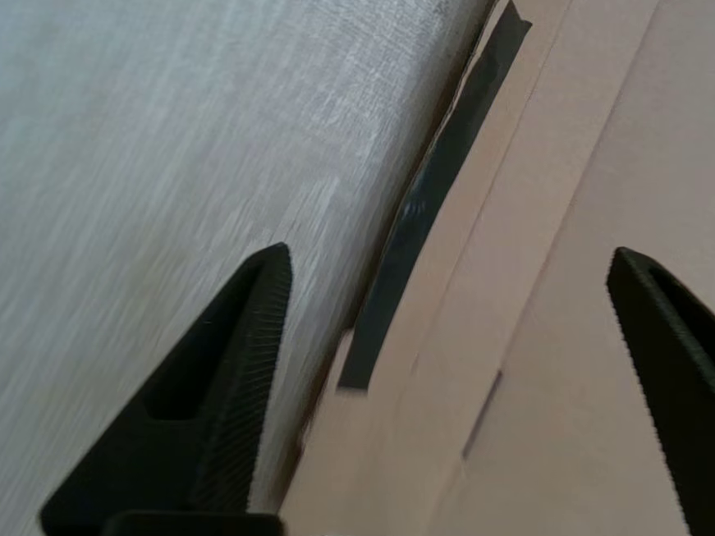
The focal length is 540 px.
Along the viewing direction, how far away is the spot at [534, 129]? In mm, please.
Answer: 205 mm, roughly.
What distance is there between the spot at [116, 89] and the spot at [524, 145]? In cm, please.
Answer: roughly 14 cm
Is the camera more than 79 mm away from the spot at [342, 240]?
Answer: Yep
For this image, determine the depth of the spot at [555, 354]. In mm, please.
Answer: It's roughly 218 mm from the lens.
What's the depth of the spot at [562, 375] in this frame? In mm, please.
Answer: 220 mm from the camera.
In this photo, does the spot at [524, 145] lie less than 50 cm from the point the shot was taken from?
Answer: Yep
